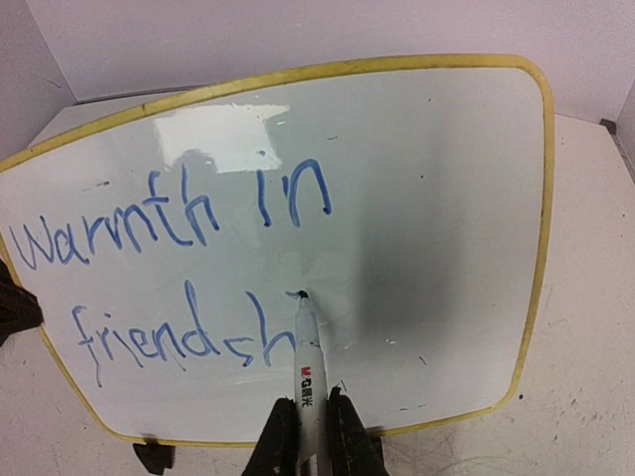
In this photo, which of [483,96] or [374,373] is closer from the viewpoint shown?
[483,96]

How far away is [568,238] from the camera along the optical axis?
288mm

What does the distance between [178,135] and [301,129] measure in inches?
1.96

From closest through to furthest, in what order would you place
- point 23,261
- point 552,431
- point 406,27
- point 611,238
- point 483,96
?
point 483,96, point 23,261, point 552,431, point 611,238, point 406,27

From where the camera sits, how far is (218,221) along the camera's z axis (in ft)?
0.464

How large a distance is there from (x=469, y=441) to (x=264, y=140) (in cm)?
23.8

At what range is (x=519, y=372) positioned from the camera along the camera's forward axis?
0.599 feet

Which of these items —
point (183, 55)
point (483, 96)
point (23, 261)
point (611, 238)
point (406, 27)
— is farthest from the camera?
point (183, 55)

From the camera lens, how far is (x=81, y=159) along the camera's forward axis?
0.422ft

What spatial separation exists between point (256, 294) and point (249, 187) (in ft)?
0.166

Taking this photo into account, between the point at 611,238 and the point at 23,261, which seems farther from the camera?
the point at 611,238

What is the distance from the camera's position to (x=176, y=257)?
0.485 ft

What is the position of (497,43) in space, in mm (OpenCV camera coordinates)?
(258, -276, 390)

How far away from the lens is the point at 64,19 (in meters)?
0.491

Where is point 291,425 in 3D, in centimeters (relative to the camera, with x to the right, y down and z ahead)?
(-0.6, 4.6, 7.7)

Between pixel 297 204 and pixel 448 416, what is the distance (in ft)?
0.560

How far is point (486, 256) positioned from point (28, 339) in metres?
0.448

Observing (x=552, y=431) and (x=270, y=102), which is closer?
(x=270, y=102)

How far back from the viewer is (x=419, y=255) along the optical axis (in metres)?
0.149

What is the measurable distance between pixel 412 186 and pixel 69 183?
0.157m

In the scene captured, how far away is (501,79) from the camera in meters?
0.119

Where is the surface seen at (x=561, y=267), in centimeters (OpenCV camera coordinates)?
(23.4, 2.8, 27.2)

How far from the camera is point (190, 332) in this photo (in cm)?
16.4
